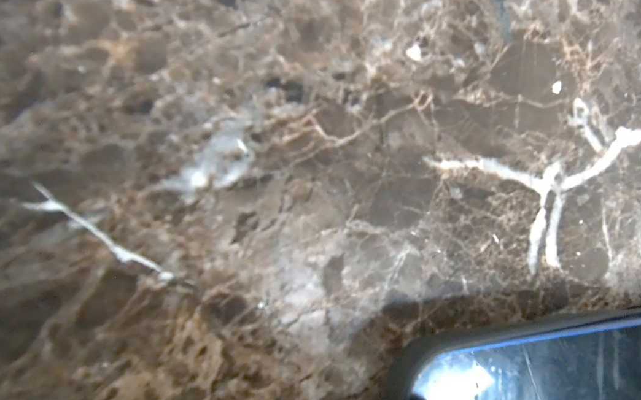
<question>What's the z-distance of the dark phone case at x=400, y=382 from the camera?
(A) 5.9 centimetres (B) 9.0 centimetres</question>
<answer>(B)</answer>
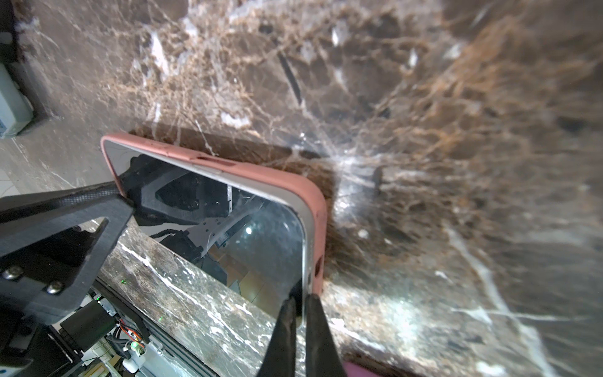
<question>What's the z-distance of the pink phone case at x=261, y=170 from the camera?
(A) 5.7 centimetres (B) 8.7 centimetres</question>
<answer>(B)</answer>
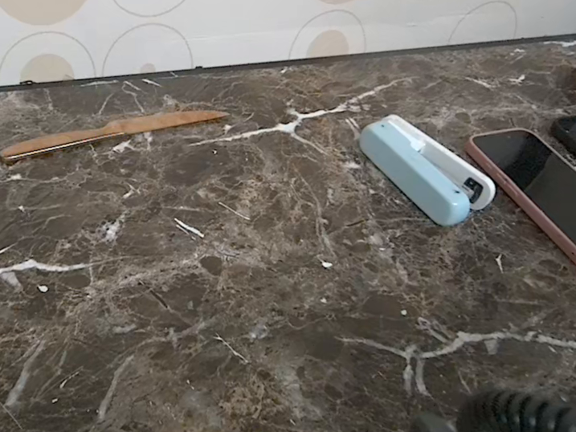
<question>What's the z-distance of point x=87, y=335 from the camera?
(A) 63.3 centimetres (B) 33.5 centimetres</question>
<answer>(B)</answer>
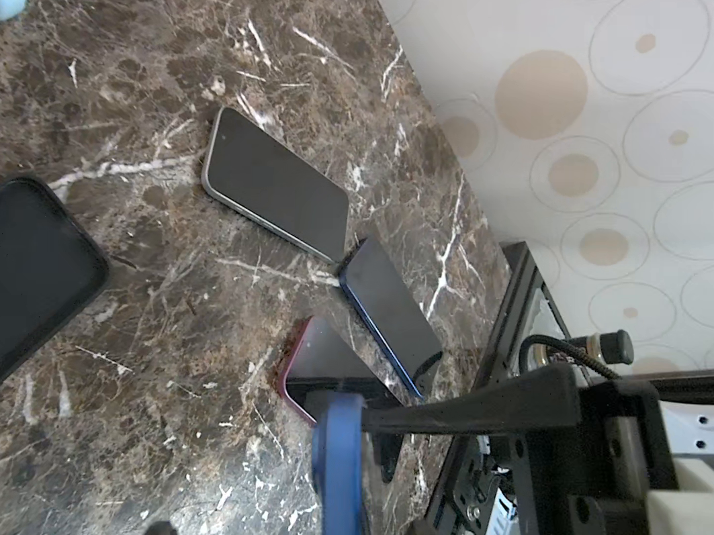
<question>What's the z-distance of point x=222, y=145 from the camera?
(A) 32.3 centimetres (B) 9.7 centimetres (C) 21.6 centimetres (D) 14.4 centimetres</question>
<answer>(A)</answer>
